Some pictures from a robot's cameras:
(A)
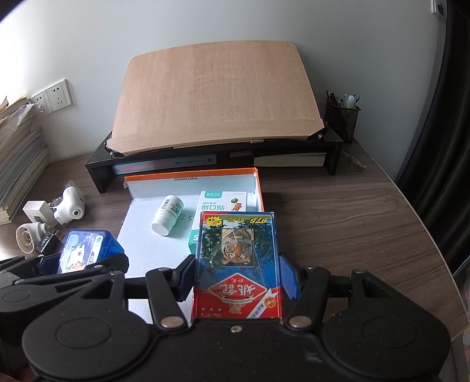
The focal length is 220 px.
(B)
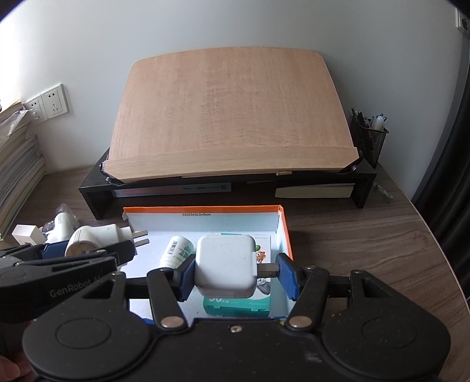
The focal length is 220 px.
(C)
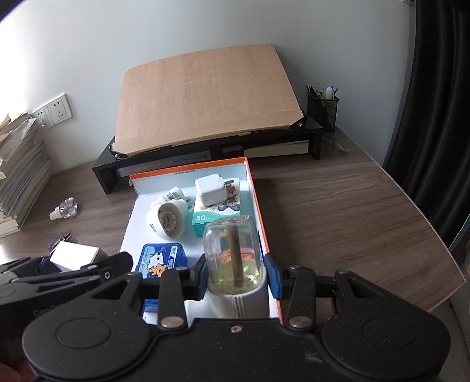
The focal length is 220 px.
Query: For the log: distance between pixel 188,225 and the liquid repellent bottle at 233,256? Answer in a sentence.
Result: From pixel 188,225 to the liquid repellent bottle at 233,256 it is 23 cm.
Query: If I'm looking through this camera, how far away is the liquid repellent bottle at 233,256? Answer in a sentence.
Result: In this image, the depth of the liquid repellent bottle at 233,256 is roughly 12 cm.
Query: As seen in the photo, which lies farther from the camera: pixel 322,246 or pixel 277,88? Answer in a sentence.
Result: Looking at pixel 322,246 and pixel 277,88, the one further back is pixel 277,88.
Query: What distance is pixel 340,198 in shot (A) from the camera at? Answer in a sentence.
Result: Pixel 340,198 in shot (A) has a depth from the camera of 35 cm.
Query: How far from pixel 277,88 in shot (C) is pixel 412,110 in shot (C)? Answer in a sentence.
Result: Measured point to point, pixel 412,110 in shot (C) and pixel 277,88 in shot (C) are 51 cm apart.
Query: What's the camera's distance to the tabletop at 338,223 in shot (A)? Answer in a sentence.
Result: The distance between the lens and the tabletop at 338,223 in shot (A) is 31 cm.
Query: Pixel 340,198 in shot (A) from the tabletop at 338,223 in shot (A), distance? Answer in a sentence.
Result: The estimated distance from the tabletop at 338,223 in shot (A) to pixel 340,198 in shot (A) is 6 cm.
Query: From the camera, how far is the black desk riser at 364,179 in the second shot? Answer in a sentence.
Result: From where the picture was taken, the black desk riser at 364,179 in the second shot is about 31 cm away.
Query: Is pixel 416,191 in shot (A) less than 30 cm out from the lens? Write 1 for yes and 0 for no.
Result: 0
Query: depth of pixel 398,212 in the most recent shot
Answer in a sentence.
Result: From where the picture was taken, pixel 398,212 in the most recent shot is about 31 cm away.
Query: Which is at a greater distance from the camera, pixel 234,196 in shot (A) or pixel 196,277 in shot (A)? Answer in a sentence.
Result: As for pixel 234,196 in shot (A) and pixel 196,277 in shot (A), the farther away is pixel 234,196 in shot (A).
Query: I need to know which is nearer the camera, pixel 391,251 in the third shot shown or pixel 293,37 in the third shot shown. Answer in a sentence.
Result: In the comparison between pixel 391,251 in the third shot shown and pixel 293,37 in the third shot shown, the closer to the camera is pixel 391,251 in the third shot shown.
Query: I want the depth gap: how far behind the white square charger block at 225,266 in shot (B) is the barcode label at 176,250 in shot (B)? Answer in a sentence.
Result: Depth-wise, the barcode label at 176,250 in shot (B) exceeds the white square charger block at 225,266 in shot (B) by 13 cm.
